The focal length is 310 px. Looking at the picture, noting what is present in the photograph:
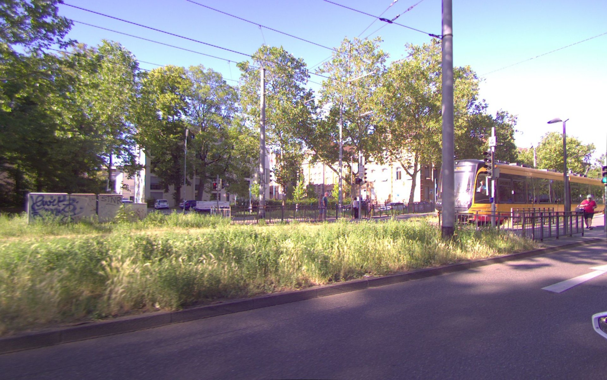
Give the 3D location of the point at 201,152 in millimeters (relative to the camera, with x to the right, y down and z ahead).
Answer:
(-17985, -6569, 53461)

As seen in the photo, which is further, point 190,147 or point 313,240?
point 190,147

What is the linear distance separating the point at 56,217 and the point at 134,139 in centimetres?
1056

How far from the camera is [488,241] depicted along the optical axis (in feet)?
26.6

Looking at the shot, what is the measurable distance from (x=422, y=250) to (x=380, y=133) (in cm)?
4060

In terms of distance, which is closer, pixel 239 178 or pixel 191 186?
pixel 239 178

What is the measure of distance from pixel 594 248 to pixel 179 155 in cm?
5423

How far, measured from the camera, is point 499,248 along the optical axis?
26.2ft

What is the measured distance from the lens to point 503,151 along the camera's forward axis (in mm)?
59715

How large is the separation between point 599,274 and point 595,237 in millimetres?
8073

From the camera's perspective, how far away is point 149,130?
20875 mm

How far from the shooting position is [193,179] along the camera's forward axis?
60.6 metres

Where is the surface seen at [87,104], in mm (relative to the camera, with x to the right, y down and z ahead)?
(-13600, -5226, 19342)

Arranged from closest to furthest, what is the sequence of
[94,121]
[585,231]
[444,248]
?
[444,248]
[585,231]
[94,121]

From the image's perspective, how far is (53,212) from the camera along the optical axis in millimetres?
11293

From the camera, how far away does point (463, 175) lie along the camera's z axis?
61.5 ft

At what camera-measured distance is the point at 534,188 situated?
2091cm

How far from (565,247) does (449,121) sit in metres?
5.15

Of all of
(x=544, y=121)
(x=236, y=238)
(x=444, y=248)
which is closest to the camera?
(x=236, y=238)

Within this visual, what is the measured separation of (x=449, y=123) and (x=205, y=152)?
46194 mm

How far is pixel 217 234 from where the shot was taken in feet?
17.9

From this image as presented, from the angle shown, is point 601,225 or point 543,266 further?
point 601,225

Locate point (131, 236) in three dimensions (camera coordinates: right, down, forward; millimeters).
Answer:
(-3135, 755, 5595)
